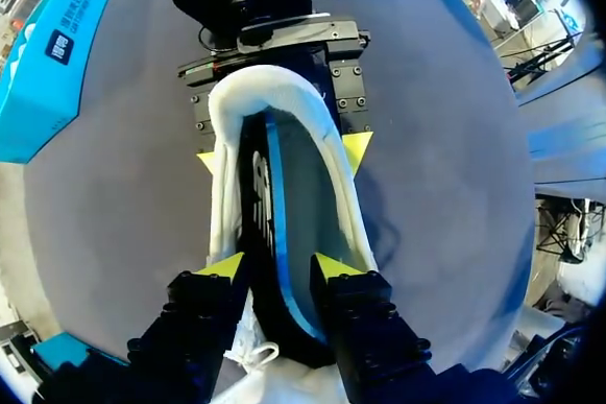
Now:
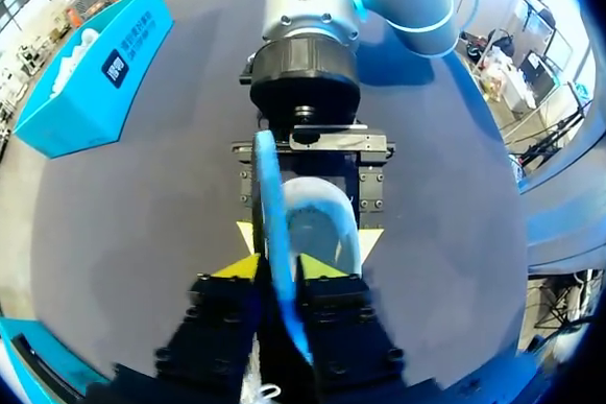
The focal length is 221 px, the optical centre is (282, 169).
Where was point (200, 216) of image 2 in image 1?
[166, 163]
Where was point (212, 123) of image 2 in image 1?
[162, 64]
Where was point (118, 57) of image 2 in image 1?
[60, 35]
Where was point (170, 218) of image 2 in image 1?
[139, 175]
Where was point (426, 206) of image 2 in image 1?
[414, 110]
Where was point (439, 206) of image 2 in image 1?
[430, 110]
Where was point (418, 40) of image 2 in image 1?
out of view
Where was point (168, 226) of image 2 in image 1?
[138, 183]
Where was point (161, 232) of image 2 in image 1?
[133, 192]
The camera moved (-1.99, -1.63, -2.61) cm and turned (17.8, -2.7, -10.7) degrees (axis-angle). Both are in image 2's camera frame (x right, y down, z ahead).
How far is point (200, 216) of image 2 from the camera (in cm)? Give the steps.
Same point in image 1: (166, 163)
Lens distortion: too large to triangulate
Depth ≈ 22.9 cm
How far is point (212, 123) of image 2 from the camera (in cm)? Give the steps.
Same point in image 1: (162, 64)
Lens distortion: too large to triangulate
Depth ≈ 27.6 cm
